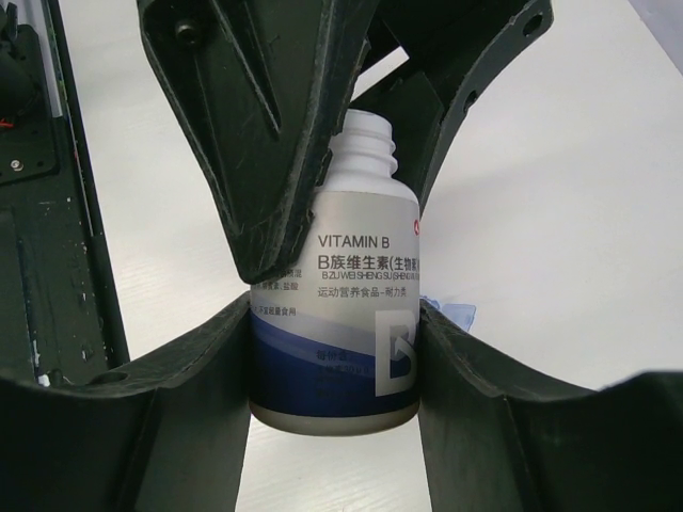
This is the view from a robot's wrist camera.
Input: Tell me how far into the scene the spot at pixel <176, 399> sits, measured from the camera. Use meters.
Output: approx. 0.076 meters
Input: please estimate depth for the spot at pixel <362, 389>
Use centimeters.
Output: approx. 10.2 centimeters
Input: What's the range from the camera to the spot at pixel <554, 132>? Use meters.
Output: approx. 0.479 meters
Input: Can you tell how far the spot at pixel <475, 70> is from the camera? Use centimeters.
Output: approx. 14.6 centimeters
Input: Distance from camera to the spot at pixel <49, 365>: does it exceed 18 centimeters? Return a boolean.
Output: true
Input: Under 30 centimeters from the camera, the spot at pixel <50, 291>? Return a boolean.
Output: false
